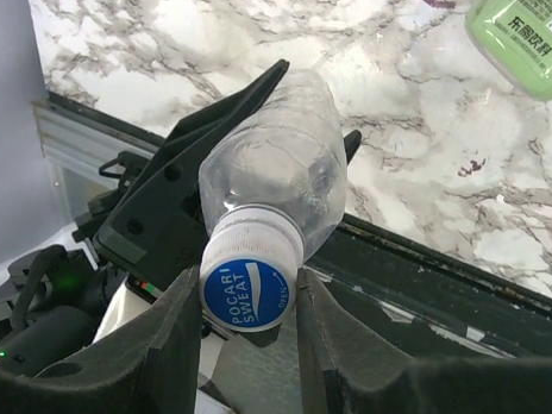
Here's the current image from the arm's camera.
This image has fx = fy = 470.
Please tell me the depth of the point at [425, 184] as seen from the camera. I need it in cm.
~41.7 centimetres
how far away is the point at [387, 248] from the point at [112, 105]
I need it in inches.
~15.6 inches
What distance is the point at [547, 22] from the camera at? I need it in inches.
~9.8 inches
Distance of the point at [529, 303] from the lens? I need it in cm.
~41.2 centimetres
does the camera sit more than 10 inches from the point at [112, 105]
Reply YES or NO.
YES
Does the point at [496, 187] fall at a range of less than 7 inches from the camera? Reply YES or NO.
NO
